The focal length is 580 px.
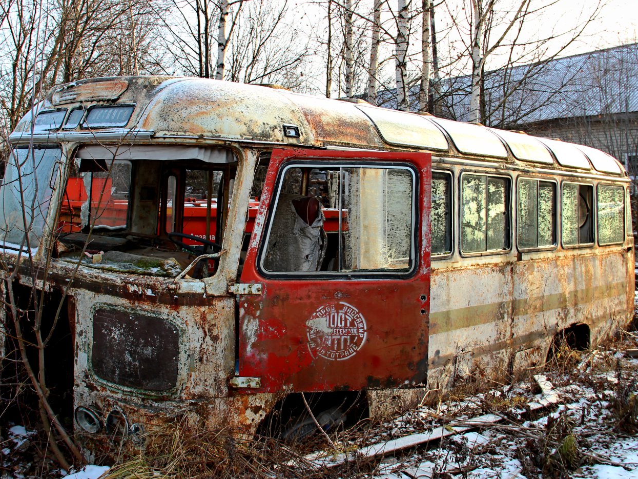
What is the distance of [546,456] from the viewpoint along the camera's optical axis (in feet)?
13.6

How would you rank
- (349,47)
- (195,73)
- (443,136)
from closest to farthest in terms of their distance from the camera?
(443,136) < (349,47) < (195,73)

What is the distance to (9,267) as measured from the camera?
429cm

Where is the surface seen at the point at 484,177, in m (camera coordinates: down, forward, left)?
(-0.60, 5.67, -1.60)

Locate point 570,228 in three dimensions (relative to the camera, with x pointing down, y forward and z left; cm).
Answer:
(-13, 701, -299)

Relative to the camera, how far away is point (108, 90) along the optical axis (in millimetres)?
4108

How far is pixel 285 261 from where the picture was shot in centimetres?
413

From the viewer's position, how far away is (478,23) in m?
11.7

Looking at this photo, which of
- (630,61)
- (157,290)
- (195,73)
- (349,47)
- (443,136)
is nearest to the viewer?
(157,290)

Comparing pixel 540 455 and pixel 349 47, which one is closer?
pixel 540 455

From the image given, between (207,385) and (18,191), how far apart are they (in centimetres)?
225

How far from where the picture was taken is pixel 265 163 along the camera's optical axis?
409cm

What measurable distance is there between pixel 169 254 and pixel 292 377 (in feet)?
4.82

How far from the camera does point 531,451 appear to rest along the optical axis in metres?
4.36

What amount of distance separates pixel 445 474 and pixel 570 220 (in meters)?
4.18

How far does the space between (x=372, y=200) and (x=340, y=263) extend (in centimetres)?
48

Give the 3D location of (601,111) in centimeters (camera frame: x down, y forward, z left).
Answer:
(-433, 1998, -956)

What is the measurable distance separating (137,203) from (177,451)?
254 cm

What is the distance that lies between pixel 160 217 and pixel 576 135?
18.9 m

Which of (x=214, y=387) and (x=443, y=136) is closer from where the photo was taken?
(x=214, y=387)

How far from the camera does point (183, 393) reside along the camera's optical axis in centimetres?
361

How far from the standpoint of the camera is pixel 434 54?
57.7 ft

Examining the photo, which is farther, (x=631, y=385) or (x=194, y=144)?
(x=631, y=385)
